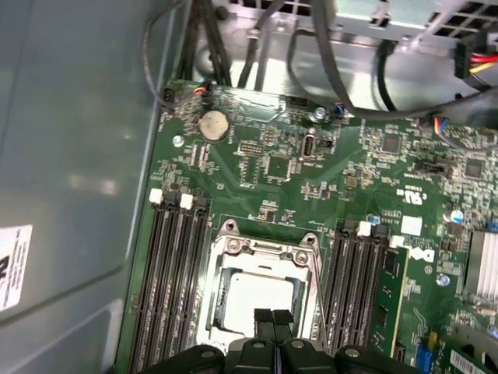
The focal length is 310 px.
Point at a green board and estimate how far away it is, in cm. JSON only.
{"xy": [362, 171], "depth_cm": 21.2}
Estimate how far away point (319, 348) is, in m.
0.105
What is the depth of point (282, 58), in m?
0.231
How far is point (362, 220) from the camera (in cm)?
21.0
